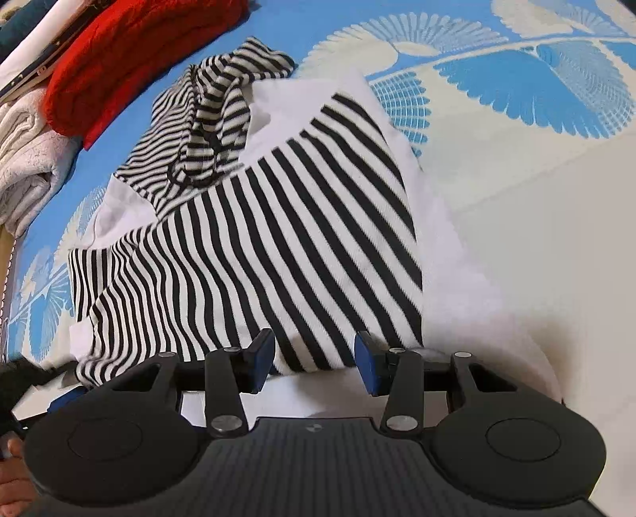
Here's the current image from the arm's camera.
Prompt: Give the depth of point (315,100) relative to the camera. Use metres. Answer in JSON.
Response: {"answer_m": 0.246}

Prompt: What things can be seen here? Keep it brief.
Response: Striped garment, folded clothes, patterned bedsheet, black gripper, part of a hand

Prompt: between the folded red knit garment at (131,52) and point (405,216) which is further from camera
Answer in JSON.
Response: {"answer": "folded red knit garment at (131,52)"}

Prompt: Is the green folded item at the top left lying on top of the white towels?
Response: The folded item by the white towels at the top left is red, not green.

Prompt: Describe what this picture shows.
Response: A black gripper with two blue-tipped fingers is in front of a black-and-white striped hooded garment spread on a blue and cream patterned sheet, with folded clothes stacked at the upper left.

